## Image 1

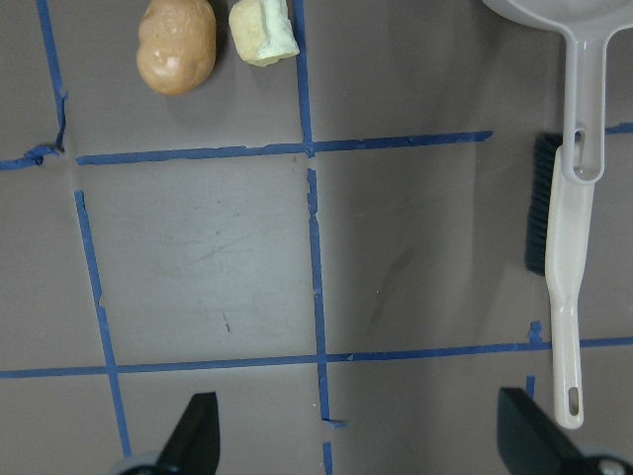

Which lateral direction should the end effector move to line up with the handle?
right
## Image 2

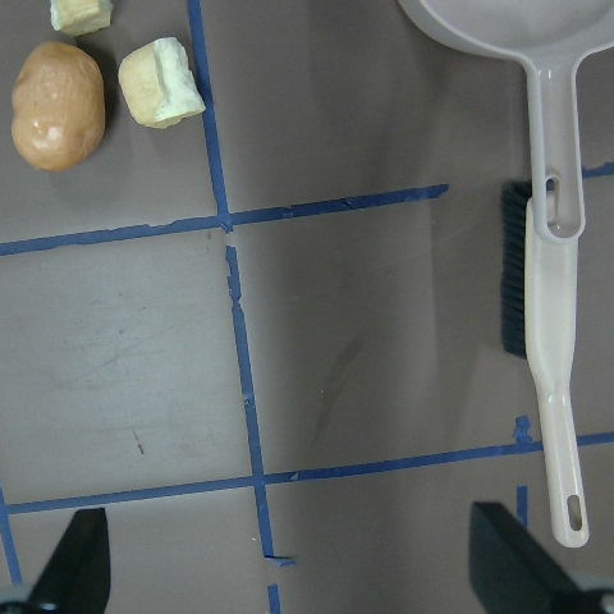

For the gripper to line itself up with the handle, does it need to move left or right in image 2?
right
